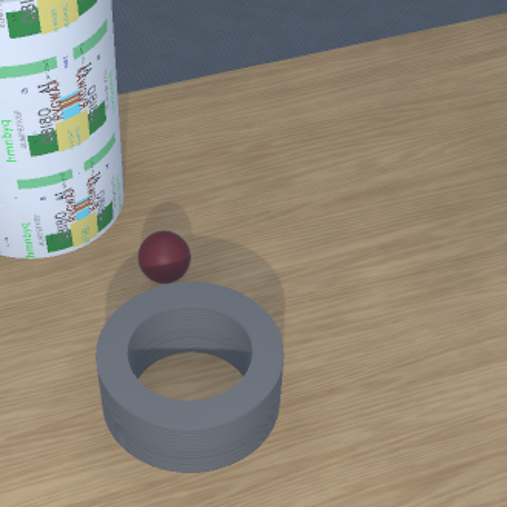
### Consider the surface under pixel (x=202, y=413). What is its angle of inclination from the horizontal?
0°.

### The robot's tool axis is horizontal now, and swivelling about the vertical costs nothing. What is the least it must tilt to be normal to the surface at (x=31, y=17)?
1°.

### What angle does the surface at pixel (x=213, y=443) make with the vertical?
0°.

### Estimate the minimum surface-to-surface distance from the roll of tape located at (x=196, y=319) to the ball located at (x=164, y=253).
3.5 centimetres.

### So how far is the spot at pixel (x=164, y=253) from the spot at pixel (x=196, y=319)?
6.4 centimetres.

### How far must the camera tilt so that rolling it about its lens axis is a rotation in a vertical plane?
45°.

